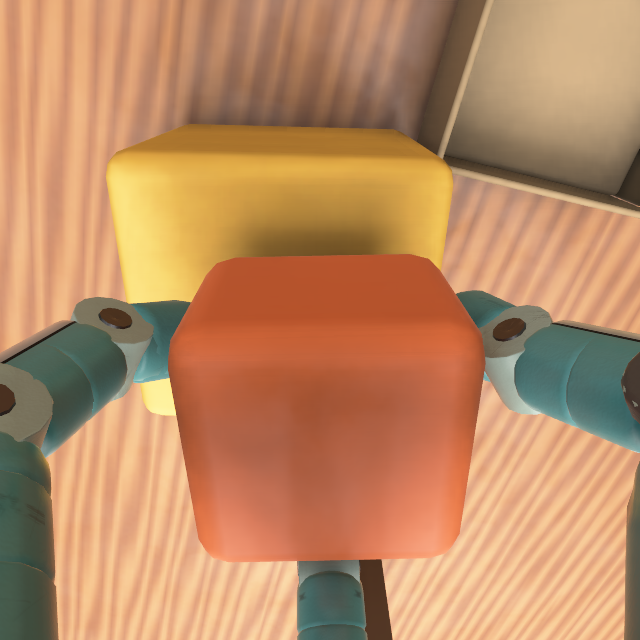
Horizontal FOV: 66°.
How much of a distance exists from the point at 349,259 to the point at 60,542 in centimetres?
36.1

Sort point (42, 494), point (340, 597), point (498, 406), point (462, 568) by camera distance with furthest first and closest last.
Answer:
point (462, 568)
point (498, 406)
point (340, 597)
point (42, 494)

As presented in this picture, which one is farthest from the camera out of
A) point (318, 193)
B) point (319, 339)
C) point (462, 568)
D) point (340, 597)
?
point (462, 568)

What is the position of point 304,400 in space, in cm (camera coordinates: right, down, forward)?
(-0.3, 1.4, 8.8)

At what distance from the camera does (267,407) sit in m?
0.09

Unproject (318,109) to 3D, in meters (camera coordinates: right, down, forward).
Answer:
(-0.001, -0.099, 0.232)

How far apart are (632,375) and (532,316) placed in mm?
27

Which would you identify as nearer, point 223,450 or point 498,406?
point 223,450

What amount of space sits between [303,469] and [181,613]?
38.6 cm

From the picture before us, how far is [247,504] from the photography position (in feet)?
0.33

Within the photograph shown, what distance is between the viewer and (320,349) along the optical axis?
0.280 ft

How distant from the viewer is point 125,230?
0.511 feet

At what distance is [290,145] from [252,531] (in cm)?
12.3

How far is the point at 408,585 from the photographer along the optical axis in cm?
38.8

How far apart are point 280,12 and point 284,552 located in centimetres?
21.4

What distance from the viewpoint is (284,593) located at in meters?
0.39

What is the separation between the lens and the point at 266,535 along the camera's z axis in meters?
0.10

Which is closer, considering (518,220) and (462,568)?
(518,220)

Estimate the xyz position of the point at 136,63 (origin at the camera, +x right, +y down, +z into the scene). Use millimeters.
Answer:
(-83, -116, 223)

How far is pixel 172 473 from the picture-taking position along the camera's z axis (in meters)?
0.33

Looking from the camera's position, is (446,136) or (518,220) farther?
(518,220)

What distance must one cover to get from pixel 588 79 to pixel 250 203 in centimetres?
17.0

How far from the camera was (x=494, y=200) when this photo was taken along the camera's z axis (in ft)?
0.83
